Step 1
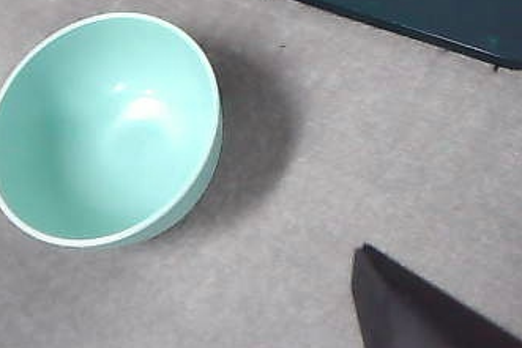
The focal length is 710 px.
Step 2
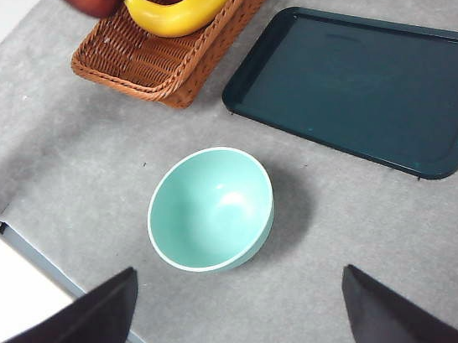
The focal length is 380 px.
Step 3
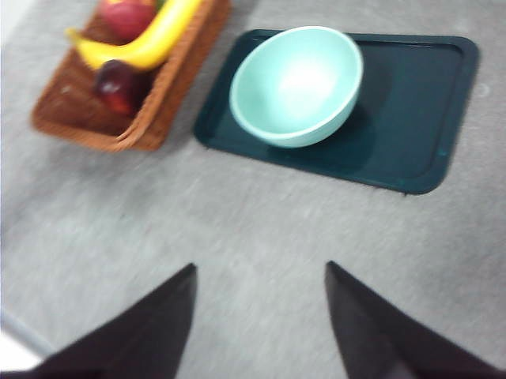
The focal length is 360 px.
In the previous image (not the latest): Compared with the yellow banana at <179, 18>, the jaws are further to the right in the image.
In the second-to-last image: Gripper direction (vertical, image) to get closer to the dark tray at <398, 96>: up.
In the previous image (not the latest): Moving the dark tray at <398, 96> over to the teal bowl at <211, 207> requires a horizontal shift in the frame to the left.
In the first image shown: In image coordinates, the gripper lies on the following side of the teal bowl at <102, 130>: right.
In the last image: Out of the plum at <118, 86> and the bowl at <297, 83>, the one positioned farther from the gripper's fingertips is the plum.
